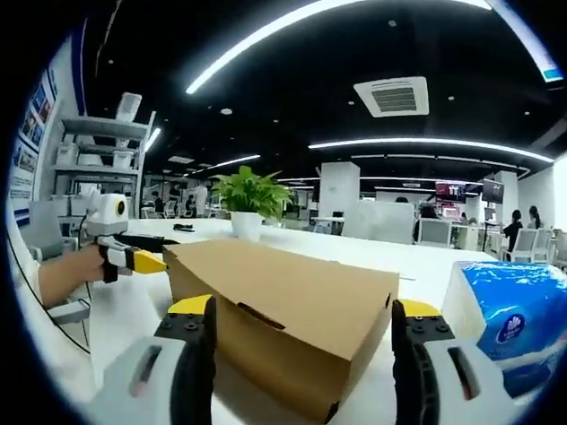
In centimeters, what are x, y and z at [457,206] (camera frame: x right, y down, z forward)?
(303.4, -12.2, 227.9)

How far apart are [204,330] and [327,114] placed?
3.564 m

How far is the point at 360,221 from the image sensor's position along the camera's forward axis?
1157 millimetres

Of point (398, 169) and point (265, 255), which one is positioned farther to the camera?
point (398, 169)

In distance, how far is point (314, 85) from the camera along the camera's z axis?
7.431 feet

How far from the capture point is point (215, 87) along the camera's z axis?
7.722 ft

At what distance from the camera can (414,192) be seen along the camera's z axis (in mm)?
4750

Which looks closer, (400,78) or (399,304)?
(399,304)

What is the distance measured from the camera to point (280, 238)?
3.178 ft

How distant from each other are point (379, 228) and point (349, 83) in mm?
2177

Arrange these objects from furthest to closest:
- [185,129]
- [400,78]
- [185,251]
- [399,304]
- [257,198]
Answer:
[185,129]
[400,78]
[257,198]
[185,251]
[399,304]

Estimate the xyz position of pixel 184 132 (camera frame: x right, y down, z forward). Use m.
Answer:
(-2.427, -1.930, 3.827)

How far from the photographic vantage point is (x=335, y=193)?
5738mm

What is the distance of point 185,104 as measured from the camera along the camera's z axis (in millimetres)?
2711

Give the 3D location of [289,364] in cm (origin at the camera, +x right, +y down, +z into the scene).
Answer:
(0.1, 8.6, 8.1)

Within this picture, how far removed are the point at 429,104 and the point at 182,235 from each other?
132.81 inches

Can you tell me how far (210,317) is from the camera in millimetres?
88

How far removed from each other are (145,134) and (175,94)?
1261mm

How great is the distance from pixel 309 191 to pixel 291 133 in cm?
227.0

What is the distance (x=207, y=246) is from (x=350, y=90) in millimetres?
2876

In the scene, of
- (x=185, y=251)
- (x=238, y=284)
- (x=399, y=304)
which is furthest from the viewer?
(x=185, y=251)

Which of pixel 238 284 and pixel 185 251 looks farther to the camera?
pixel 185 251

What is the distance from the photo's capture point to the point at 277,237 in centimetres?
101.7
